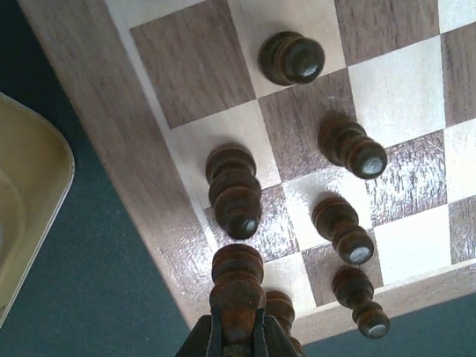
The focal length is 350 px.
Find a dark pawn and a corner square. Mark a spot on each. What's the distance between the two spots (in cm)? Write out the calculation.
Dark pawn: pixel (234, 193), depth ≈ 8.7 cm
Corner square: pixel (199, 76), depth ≈ 10.6 cm
Gap in the image plane ≈ 3.8 cm
Depth gap = 10.6 − 8.7 = 1.9 cm
Straight-line distance = √(gap in the image plane² + depth gap²) = √(3.8² + 1.9²) = 4.2 cm
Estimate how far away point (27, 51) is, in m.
0.12
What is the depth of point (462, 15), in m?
0.10
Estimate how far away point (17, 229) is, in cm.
9.7
